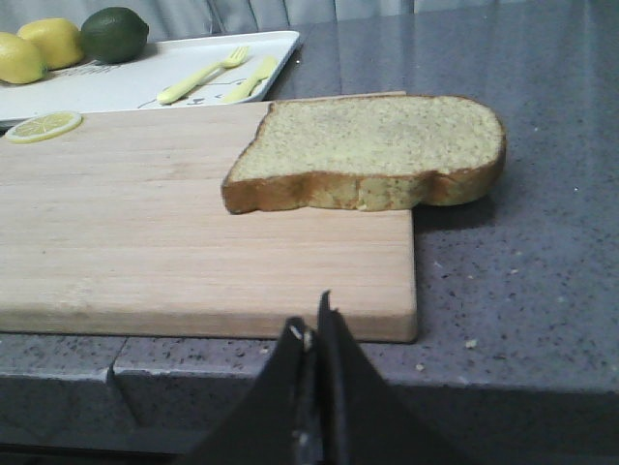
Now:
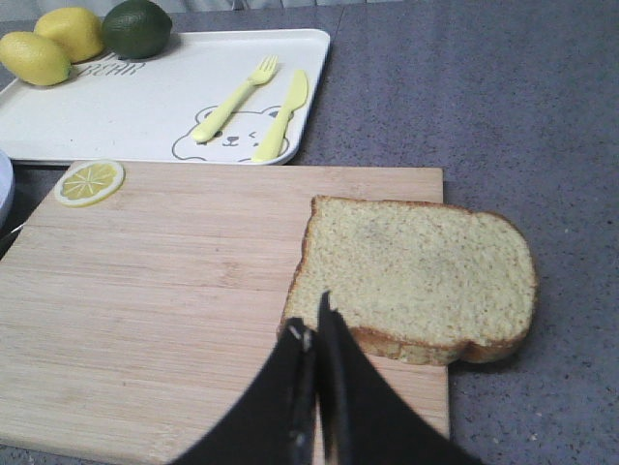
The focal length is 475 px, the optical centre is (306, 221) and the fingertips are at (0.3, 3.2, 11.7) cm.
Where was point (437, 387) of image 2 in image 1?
[400, 224]
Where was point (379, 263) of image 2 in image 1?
[336, 133]
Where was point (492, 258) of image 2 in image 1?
[455, 121]
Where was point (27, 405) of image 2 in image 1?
out of view
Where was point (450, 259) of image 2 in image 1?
[411, 124]
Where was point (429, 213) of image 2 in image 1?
[390, 101]
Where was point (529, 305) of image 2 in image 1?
[496, 146]
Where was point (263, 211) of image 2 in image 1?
[221, 130]
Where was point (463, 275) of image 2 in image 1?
[425, 132]
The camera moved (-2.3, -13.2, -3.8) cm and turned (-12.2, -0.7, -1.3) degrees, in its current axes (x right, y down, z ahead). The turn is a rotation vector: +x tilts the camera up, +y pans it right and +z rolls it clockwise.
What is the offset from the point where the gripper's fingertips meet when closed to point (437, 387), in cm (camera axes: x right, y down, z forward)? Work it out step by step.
Match in image 1: (400, 224)
Lens distortion: small
With the camera's turn undone = (400, 224) rotated by (12.2, 0.7, 1.3) degrees = (409, 124)
Disparity in y = 124 - 387 = -263 px
Pixels from centre = 124 - 221 = -97 px
Depth = (focal length × move down - pixels from centre × move ahead) / disparity = (475 × (-13.2) - (-97) × (-3.8)) / (-263) = (-6270 - 368.6) / (-263) = -6638.6 / (-263) = 25.2 cm
Right of the camera = (x - centre x) × depth / focal length = (437 - 306) × 25.2 / 475 = 6.9 cm
Down from the camera = (y - centre y) × depth / focal length = (387 - 221) × 25.2 / 475 = 8.8 cm
Offset = (right, down, depth) - fingertips = (6.9, 8.8, 25.2) - (0.3, 3.2, 11.7) = (6.6, 5.6, 13.5) cm
Between the fingers? no
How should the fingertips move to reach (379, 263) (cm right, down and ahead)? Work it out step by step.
Match in image 1: (336, 133)
Lens distortion: small
With the camera's turn undone = (336, 133) rotated by (12.2, 0.7, 1.3) degrees = (347, 23)
Disparity in y = 23 - 263 = -240 px
Pixels from centre = 23 - 221 = -198 px
Depth = (focal length × move down - pixels from centre × move ahead) / disparity = (475 × (-13.2) - (-198) × (-3.8)) / (-240) = (-6270 - 752.4) / (-240) = -7022.4 / (-240) = 29.3 cm
Right of the camera = (x - centre x) × depth / focal length = (379 - 306) × 29.3 / 475 = 4.5 cm
Down from the camera = (y - centre y) × depth / focal length = (263 - 221) × 29.3 / 475 = 2.6 cm
Offset = (right, down, depth) - fingertips = (4.5, 2.6, 29.3) - (0.3, 3.2, 11.7) = (4.2, -0.6, 17.6) cm
Between the fingers? no
